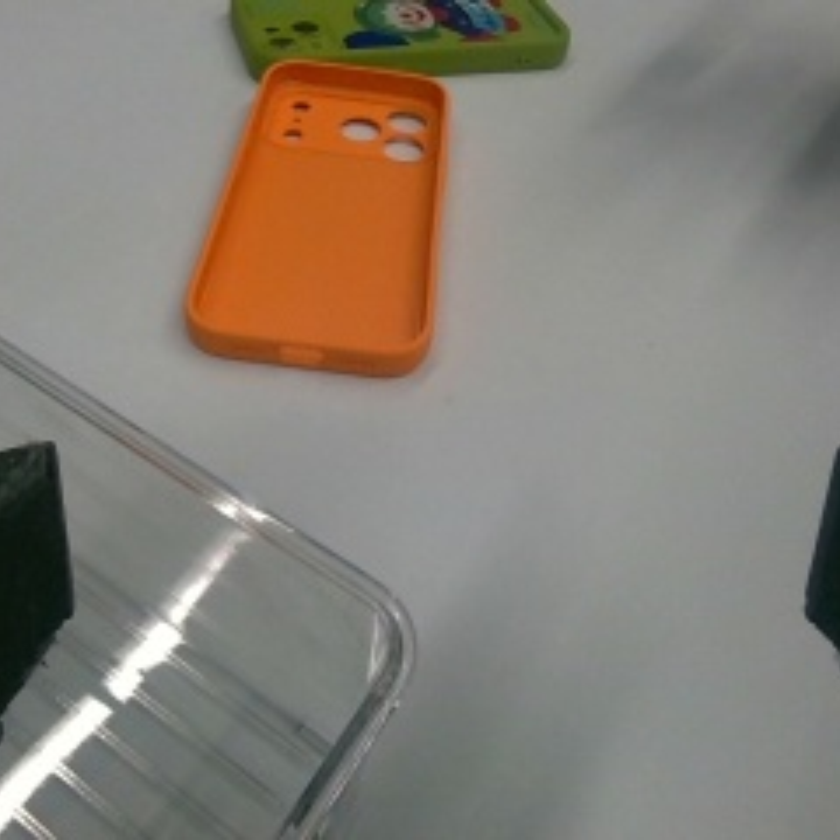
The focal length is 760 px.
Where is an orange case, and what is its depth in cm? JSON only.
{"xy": [313, 295], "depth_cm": 24.5}
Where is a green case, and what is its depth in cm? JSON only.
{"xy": [425, 36], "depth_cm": 34.0}
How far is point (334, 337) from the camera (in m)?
0.235
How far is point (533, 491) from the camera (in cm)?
20.7
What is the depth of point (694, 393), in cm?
23.5
